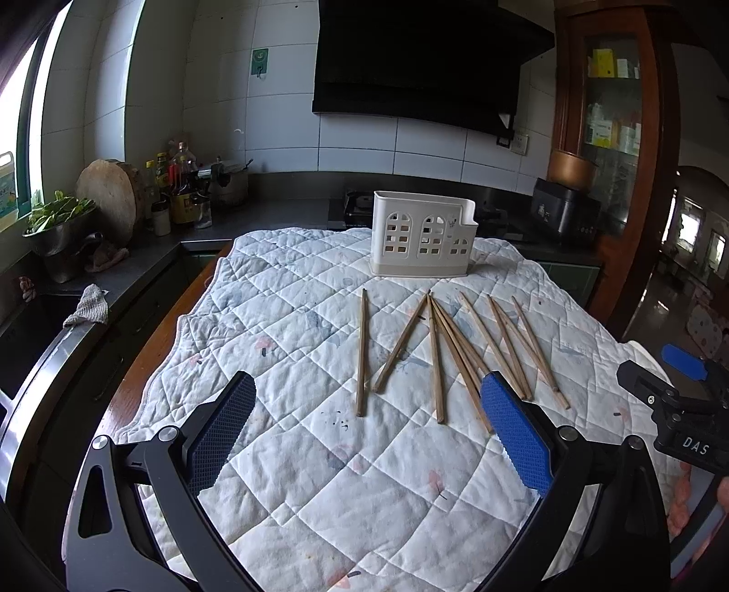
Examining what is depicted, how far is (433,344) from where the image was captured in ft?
1.14

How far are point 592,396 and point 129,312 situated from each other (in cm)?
86.2

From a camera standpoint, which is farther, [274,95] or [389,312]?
[274,95]

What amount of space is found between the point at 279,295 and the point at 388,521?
0.36 meters

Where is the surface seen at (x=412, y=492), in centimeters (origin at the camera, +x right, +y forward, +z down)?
(3.6, 18.7, 16.2)

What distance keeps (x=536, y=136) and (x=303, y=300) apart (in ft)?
4.81

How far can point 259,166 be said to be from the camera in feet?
3.61

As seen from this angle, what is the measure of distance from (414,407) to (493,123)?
129.0cm

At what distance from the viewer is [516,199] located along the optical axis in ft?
4.15

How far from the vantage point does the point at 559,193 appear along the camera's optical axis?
0.88 metres

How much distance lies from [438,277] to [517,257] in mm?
300

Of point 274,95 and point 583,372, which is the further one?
point 274,95

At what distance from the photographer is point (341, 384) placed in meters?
0.29

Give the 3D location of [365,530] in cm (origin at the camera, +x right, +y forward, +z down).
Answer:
(-0.2, 15.6, 17.8)

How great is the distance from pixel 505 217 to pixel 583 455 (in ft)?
3.72

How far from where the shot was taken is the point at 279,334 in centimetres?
35.5

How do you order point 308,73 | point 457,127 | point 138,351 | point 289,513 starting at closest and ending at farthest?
point 289,513 → point 138,351 → point 308,73 → point 457,127

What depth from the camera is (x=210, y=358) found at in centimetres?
30.3

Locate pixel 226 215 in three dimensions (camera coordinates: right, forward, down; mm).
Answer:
(-518, 911, -291)

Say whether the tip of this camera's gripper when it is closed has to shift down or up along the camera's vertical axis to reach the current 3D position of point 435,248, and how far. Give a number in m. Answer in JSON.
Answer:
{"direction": "up", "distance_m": 0.119}

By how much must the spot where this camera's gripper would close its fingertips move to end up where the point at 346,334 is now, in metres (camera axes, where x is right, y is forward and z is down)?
(-0.027, 0.234, 0.018)

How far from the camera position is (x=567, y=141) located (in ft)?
3.36

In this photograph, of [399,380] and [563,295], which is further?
[563,295]

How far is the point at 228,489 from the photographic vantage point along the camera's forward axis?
17.0cm

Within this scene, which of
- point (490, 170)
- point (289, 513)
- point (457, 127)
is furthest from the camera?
point (490, 170)

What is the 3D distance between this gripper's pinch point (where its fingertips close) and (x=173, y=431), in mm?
90

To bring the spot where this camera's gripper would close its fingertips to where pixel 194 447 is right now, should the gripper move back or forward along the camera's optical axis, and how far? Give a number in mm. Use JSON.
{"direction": "back", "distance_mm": 70}
